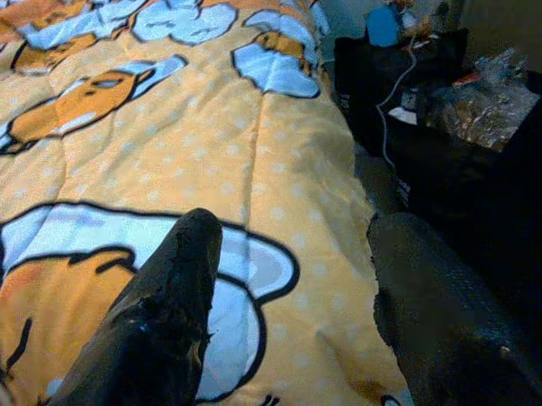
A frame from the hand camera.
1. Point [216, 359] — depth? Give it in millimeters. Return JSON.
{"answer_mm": 181}
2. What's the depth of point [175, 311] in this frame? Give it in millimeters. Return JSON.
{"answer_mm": 64}
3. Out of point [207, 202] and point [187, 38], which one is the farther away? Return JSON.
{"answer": "point [187, 38]"}
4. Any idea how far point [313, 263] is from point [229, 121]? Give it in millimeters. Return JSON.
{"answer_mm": 146}
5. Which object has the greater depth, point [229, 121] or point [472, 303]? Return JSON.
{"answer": "point [229, 121]"}
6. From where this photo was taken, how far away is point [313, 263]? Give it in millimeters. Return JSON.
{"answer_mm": 205}
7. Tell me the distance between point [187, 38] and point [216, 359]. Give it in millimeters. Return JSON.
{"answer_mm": 386}
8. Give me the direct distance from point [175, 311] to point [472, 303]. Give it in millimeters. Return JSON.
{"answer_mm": 54}
